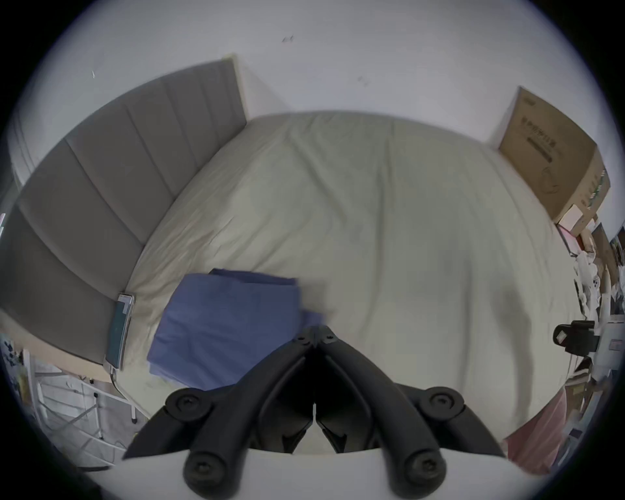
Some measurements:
What's the z-distance of pixel column 241, row 343 from the camera? Use a full sentence.
The estimated depth of pixel column 241, row 343 from the camera is 20.6 cm.
Which sits further from the lens, pixel column 439, row 295 or pixel column 467, row 249? Use a full sentence.
Between pixel column 467, row 249 and pixel column 439, row 295, the object deeper in the scene is pixel column 467, row 249.
Who is nearer to the camera, pixel column 321, row 105 or pixel column 282, row 136? Use a full sentence.
In this photo, of pixel column 321, row 105 and pixel column 282, row 136, the one closer to the camera is pixel column 282, row 136.
If I'm looking through this camera, how far away is pixel column 289, row 154? Use a full sentence.
The depth of pixel column 289, row 154 is 49.6 cm.
What distance is there between pixel column 274, row 114 and pixel column 241, row 343? Use a full sentence.
The segment joining pixel column 274, row 114 and pixel column 241, row 343 has a length of 102.1 cm.
What distance separates pixel column 467, row 249 from pixel column 439, row 295? Use a full sentence.
The distance of pixel column 467, row 249 from pixel column 439, row 295 is about 14.0 cm.
